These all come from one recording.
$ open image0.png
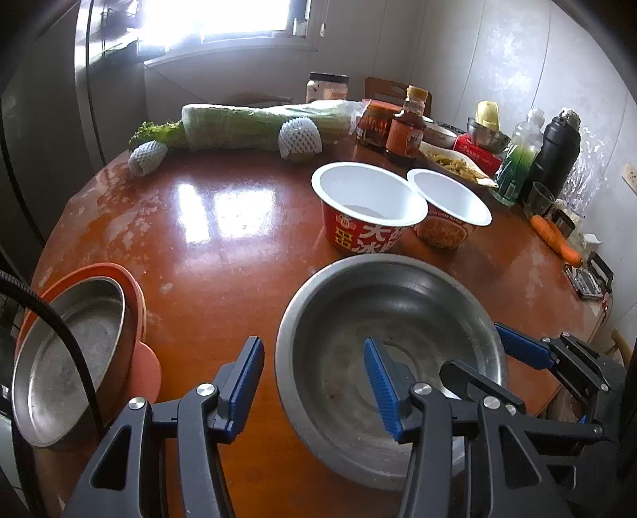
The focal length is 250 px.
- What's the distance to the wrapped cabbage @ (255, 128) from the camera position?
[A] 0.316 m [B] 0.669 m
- A
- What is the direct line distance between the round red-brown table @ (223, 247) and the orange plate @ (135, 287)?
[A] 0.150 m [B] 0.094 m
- B
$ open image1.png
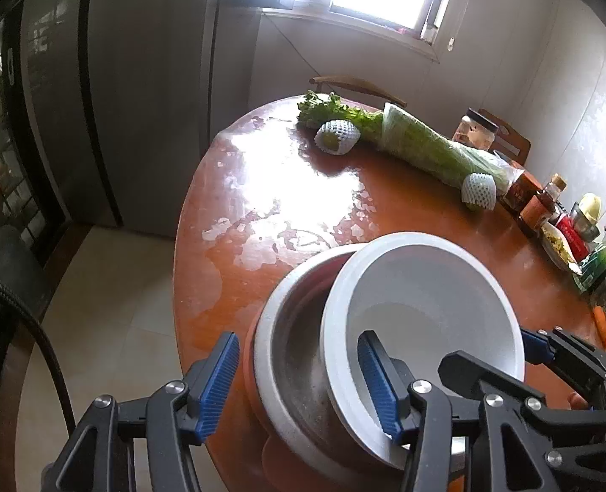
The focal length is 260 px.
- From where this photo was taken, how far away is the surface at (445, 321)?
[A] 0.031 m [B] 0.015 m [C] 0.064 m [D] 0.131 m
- D
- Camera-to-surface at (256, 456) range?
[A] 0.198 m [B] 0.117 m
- B
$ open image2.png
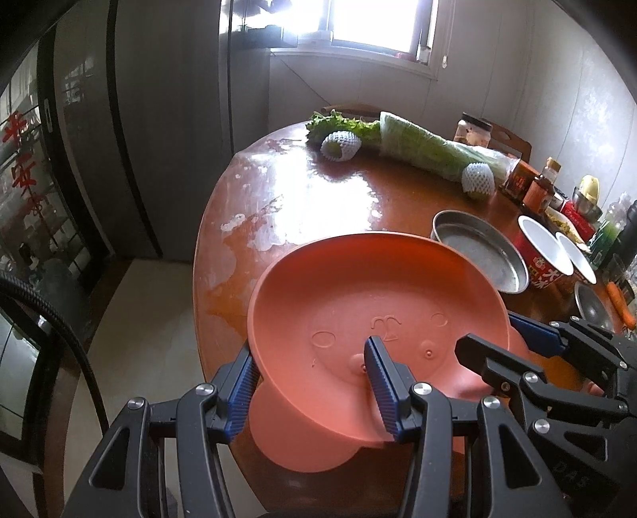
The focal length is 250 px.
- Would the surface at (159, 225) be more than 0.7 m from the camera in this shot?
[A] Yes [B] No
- A
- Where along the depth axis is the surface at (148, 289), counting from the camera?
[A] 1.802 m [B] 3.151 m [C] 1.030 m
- C
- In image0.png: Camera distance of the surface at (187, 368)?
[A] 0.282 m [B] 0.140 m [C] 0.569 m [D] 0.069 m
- B
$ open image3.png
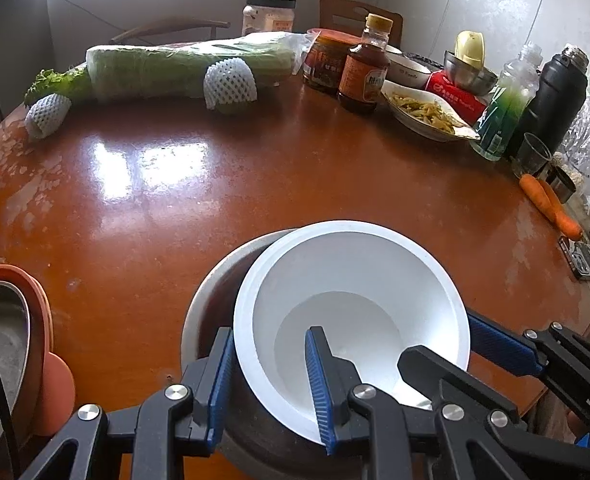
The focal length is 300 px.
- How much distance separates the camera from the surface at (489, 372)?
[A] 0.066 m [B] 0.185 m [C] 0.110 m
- B
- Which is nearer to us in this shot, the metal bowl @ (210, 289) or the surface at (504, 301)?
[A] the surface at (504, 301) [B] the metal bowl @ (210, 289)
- B
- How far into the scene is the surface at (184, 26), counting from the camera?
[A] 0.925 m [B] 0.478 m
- A
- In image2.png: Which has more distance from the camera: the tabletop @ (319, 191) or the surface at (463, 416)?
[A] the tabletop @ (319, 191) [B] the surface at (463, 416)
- A
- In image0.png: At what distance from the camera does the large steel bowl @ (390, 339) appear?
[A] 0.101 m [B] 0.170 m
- B
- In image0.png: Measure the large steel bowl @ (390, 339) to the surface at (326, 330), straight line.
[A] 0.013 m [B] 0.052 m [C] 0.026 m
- B
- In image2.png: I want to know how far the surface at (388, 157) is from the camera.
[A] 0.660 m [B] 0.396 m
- B
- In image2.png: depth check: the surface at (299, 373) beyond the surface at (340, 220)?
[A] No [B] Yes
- A
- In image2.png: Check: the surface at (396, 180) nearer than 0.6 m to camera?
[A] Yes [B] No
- A
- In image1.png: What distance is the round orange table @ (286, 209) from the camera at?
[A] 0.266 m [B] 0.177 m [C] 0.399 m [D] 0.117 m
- A
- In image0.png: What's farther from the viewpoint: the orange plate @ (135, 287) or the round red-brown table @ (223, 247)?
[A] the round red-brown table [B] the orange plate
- A
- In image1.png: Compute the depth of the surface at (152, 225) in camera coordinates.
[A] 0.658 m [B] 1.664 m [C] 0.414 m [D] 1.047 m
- D
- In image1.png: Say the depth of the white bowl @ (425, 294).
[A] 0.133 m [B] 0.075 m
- A
